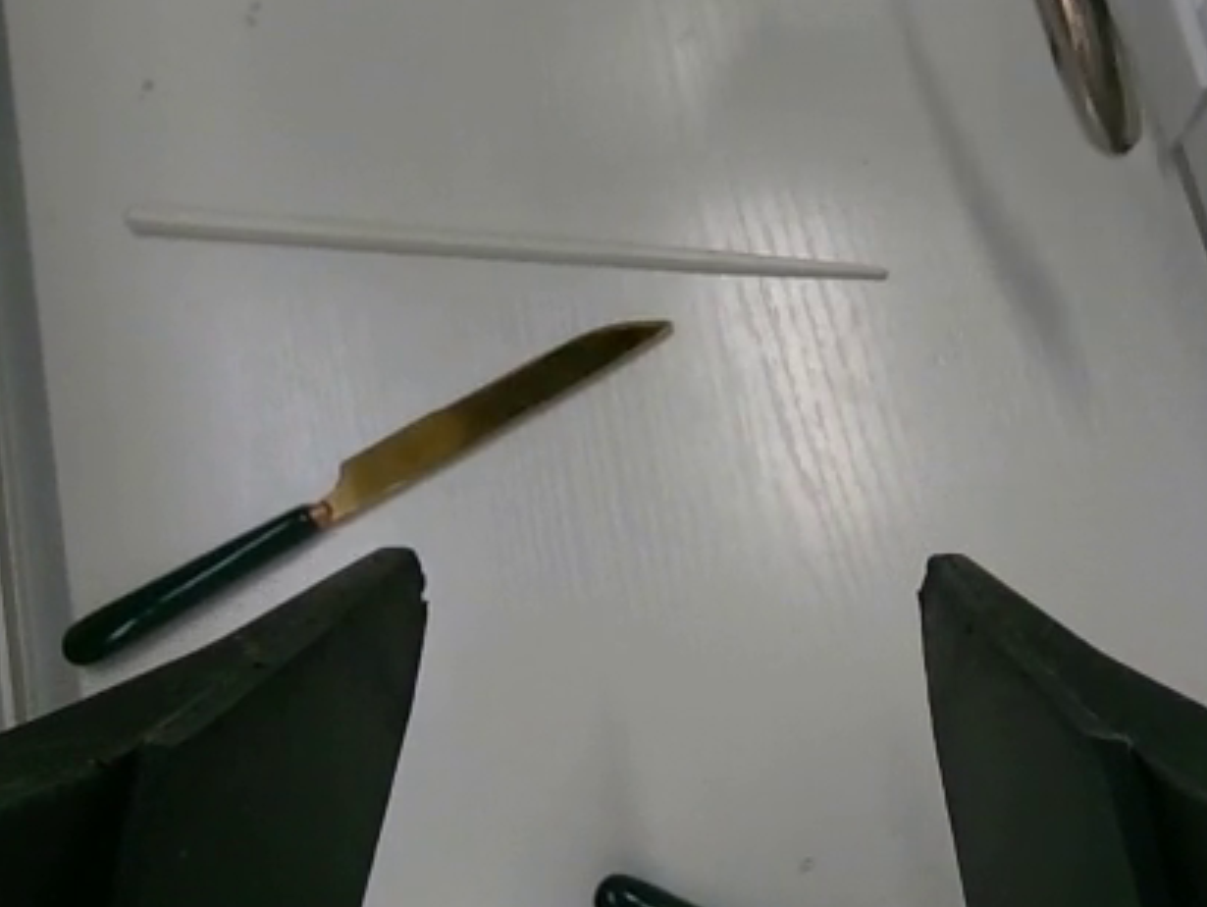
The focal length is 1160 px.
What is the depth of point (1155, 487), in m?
0.312
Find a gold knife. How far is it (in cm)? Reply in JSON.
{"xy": [434, 440], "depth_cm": 33.4}
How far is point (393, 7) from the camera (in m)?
0.362
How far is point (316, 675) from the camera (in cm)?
11.1
